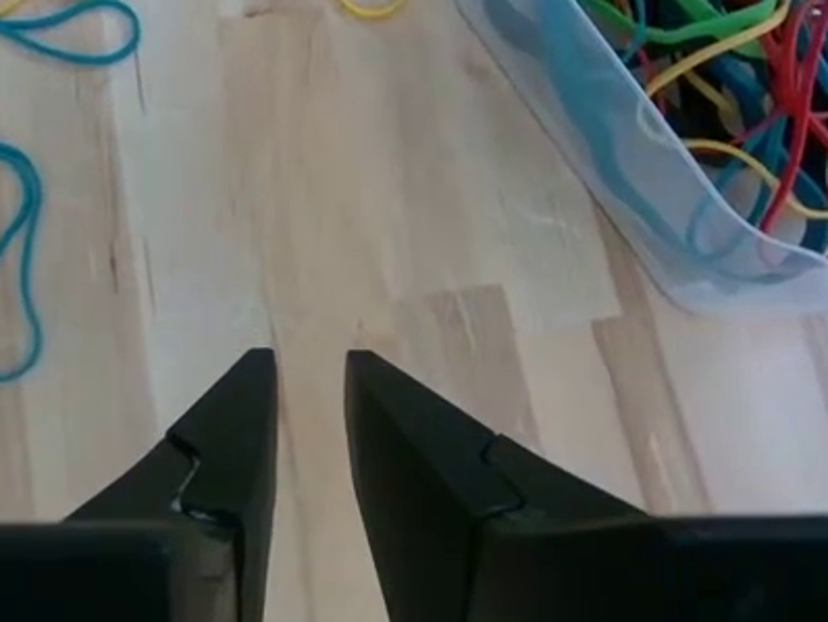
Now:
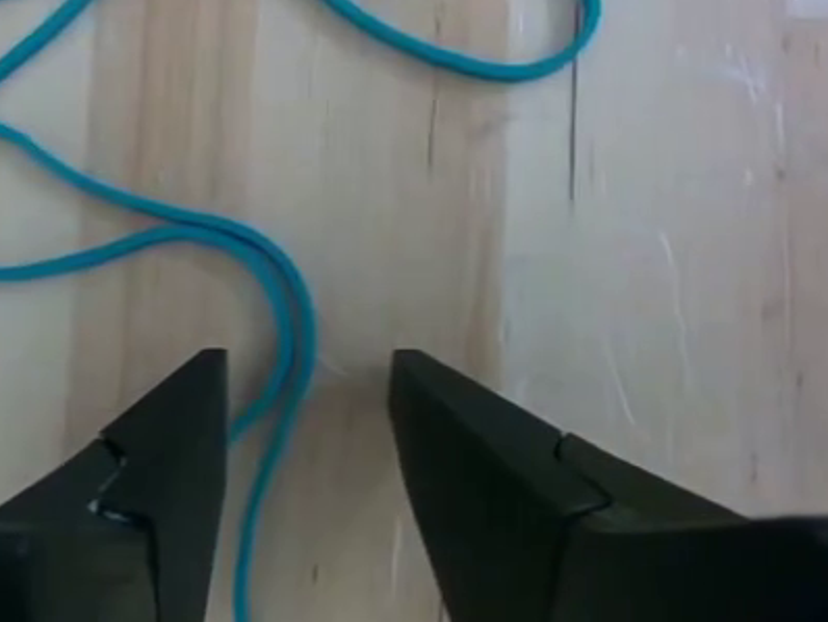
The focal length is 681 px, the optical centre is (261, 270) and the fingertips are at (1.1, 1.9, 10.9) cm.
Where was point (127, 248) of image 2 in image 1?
out of view
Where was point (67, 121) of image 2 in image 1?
out of view
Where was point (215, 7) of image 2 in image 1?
out of view
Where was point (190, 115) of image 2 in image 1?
out of view
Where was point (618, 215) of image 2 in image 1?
[164, 108]
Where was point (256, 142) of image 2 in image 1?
out of view
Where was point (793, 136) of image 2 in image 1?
[229, 66]
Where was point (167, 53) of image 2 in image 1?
out of view
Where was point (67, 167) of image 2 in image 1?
out of view
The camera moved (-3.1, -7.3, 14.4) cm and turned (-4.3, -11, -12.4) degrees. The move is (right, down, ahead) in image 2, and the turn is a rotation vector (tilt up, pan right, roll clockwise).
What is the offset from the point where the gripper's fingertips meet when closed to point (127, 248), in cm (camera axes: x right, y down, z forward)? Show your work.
Match in image 1: out of view, so can't triangulate
Depth ≈ 11.6 cm
Right of the camera = (x − centre x) × depth ÷ focal length = (127 − 261) × 11.6 ÷ 681 = -2.3 cm
Down from the camera = (y − centre y) × depth ÷ focal length = (248 − 270) × 11.6 ÷ 681 = -0.4 cm
Offset = (right, down, depth) − fingertips = (-2.3, -0.4, 11.6) − (1.1, 1.9, 10.9) = (-3.4, -2.3, 0.7) cm
Between the fingers? no
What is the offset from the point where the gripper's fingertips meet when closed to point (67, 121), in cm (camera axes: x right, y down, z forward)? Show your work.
Match in image 1: out of view, so can't triangulate
Depth ≈ 12.1 cm
Right of the camera = (x − centre x) × depth ÷ focal length = (67 − 261) × 12.1 ÷ 681 = -3.4 cm
Down from the camera = (y − centre y) × depth ÷ focal length = (121 − 270) × 12.1 ÷ 681 = -2.6 cm
Offset = (right, down, depth) − fingertips = (-3.4, -2.6, 12.1) − (1.1, 1.9, 10.9) = (-4.5, -4.5, 1.2) cm
Between the fingers? no
